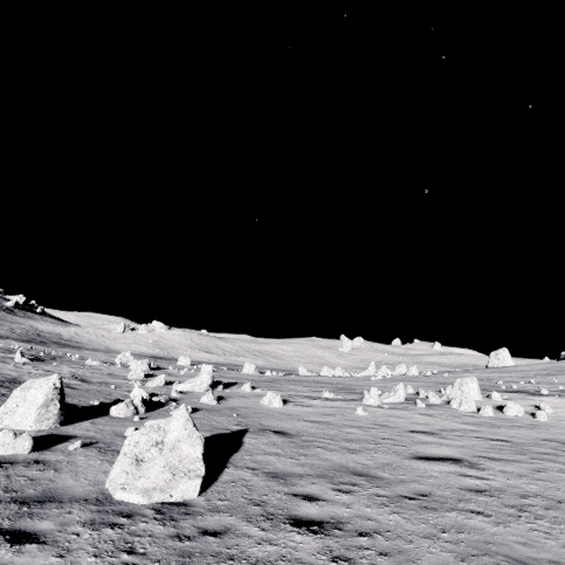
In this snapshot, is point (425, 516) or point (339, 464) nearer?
point (425, 516)

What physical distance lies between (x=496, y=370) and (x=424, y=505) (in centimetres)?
3421

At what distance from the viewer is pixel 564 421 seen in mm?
14984

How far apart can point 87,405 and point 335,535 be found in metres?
11.6

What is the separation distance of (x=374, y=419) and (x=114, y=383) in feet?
46.6

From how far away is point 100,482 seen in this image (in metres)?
6.85

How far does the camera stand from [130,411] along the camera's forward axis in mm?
12772

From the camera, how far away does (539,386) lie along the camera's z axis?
2365 centimetres

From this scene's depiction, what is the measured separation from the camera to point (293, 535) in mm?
5370

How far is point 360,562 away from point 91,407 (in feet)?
38.5

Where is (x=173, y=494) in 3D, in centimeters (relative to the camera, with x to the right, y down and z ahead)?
(-174, 347, 638)

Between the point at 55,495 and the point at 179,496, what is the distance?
1869 millimetres

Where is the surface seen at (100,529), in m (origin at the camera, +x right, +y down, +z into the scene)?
(-2.37, 3.26, 5.22)

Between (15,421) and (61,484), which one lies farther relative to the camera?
(15,421)

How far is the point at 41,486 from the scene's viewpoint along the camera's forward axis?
652 cm

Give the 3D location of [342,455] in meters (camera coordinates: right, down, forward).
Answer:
(1.55, 4.40, 9.56)

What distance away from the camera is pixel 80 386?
1867 centimetres

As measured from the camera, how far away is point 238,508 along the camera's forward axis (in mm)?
6142

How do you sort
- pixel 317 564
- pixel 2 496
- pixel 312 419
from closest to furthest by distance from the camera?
pixel 317 564, pixel 2 496, pixel 312 419

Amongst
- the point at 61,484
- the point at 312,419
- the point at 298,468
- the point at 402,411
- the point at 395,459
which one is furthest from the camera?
the point at 402,411

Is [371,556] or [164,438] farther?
[164,438]

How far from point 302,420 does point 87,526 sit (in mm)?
9374

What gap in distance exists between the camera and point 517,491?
7.65 metres
